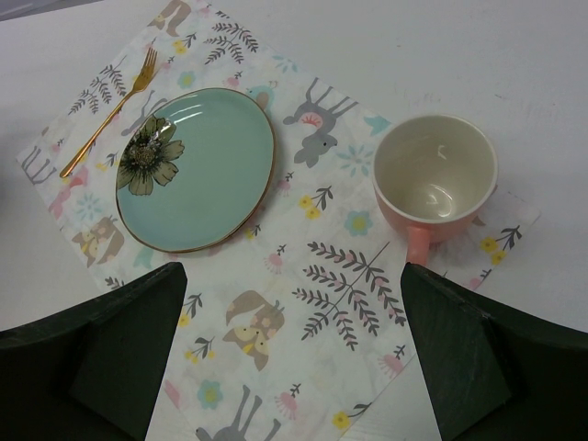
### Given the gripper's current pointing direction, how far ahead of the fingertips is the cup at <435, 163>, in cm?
Approx. 15.1 centimeters

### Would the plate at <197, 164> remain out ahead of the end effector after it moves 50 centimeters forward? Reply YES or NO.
NO

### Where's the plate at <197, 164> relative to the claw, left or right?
Left

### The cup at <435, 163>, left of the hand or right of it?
Right

